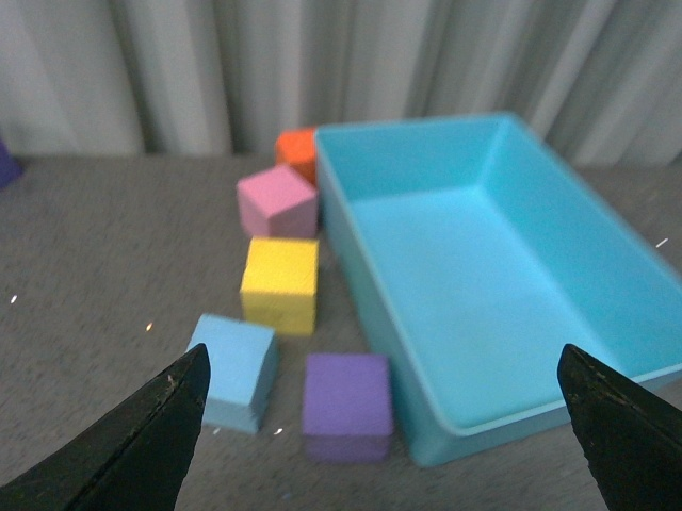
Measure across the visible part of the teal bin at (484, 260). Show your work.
Actual size ≈ 24.4 cm
Edge pixels: (357, 307), (613, 210)
Size in pixels = √((613 - 357)² + (307 - 210)²) = 274 px
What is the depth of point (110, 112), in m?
0.50
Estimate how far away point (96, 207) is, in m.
0.47
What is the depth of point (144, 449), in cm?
7.6
